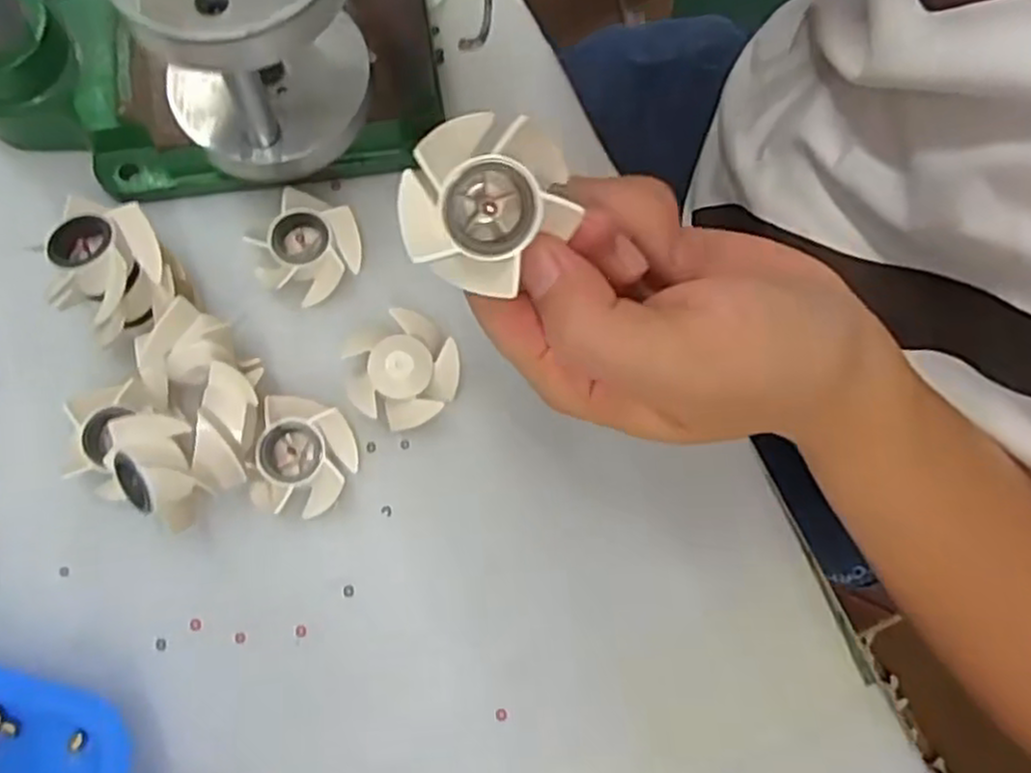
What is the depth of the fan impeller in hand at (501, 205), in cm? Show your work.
Opposite edges: (492, 111), (492, 299)
True span ≈ 4.8 cm
Span in the image = 299 - 111 = 188 px
Focal length ≈ 750 px
Distance from the camera = focal length × true span / span in the image = 750 × 4.8 / 188 = 19.1 cm
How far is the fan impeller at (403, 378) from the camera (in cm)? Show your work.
Opposite edges: (403, 308), (403, 433)
True span ≈ 4.8 cm
Span in the image = 433 - 308 = 125 px
Distance from the camera = focal length × true span / span in the image = 750 × 4.8 / 125 = 28.8 cm
